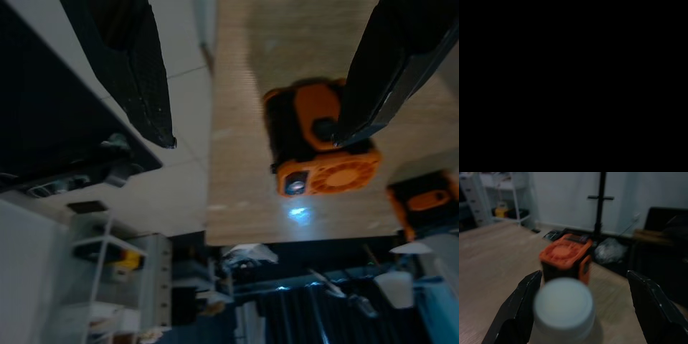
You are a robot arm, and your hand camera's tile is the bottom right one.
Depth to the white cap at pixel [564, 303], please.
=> Close to 91 mm.
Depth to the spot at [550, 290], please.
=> Close to 93 mm.
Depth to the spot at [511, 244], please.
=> Close to 400 mm.
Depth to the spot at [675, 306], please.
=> Close to 67 mm.
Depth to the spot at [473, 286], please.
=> Close to 265 mm.
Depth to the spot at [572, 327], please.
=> Close to 77 mm.
